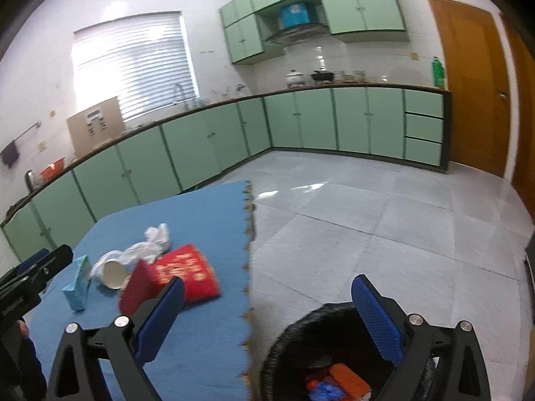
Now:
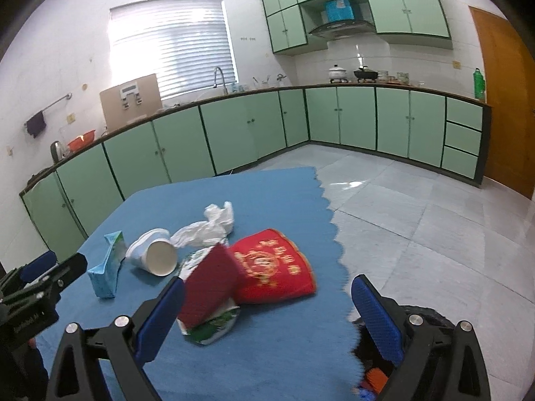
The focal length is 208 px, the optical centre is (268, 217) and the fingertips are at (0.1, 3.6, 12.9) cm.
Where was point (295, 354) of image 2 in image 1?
[200, 344]
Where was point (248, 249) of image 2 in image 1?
[167, 262]
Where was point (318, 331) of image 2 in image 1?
[219, 326]
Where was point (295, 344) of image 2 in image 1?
[201, 337]
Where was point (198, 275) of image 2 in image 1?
[130, 286]
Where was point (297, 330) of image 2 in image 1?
[203, 325]
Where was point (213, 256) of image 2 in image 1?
[138, 271]
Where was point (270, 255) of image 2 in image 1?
[183, 266]
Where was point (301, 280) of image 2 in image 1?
[205, 285]
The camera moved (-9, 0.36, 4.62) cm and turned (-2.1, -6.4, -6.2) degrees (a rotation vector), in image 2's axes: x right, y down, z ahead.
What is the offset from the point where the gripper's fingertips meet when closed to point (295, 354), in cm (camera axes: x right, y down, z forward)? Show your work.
In image 1: (200, 344)
Lens distortion: too large to triangulate
Depth ≈ 15.1 cm
Right of the camera ≈ 2.3 cm
Down from the camera ≈ 12.0 cm
Offset = (right, down, depth) − fingertips = (2.3, 12.0, 15.1) − (0.1, 3.6, 12.9) = (2.2, 8.4, 2.2) cm
Would closing now pinch that exact spot? no
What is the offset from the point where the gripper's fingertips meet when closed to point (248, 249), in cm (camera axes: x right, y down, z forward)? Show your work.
In image 1: (167, 262)
Lens distortion: too large to triangulate
Depth ≈ 22.1 cm
Right of the camera = (x − centre x) × depth ÷ focal length = (248 − 268) × 22.1 ÷ 208 = -2.1 cm
Down from the camera = (y − centre y) × depth ÷ focal length = (249 − 217) × 22.1 ÷ 208 = 3.4 cm
Offset = (right, down, depth) − fingertips = (-2.1, 3.4, 22.1) − (0.1, 3.6, 12.9) = (-2.2, -0.2, 9.2) cm
Would closing now pinch that exact spot? no
